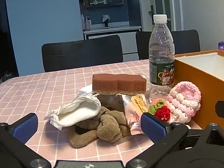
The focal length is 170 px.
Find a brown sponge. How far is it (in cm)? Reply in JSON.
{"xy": [119, 83], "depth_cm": 35.0}
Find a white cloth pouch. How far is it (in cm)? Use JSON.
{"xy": [77, 113], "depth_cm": 31.6}
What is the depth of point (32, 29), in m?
1.951
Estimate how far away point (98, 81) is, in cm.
35.5
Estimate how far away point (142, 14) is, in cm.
199.7
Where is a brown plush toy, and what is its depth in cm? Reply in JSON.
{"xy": [104, 130], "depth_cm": 28.7}
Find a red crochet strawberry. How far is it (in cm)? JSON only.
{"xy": [163, 111], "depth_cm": 29.9}
